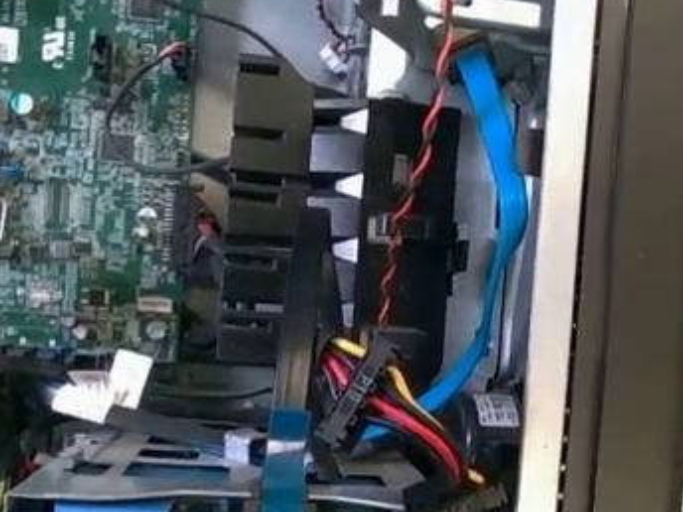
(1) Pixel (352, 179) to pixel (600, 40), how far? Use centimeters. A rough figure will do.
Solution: around 9 centimeters
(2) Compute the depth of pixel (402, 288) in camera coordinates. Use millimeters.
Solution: around 249 millimeters
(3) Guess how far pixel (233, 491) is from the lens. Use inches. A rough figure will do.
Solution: around 8 inches
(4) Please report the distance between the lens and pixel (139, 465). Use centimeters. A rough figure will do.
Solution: around 24 centimeters
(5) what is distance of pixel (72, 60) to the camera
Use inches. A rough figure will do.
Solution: around 13 inches
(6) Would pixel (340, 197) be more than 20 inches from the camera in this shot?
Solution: no
